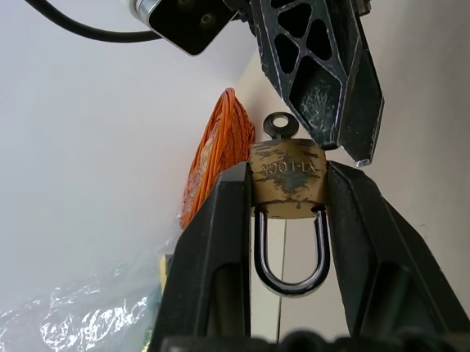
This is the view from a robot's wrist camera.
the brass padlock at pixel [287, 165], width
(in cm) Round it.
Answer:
2 cm
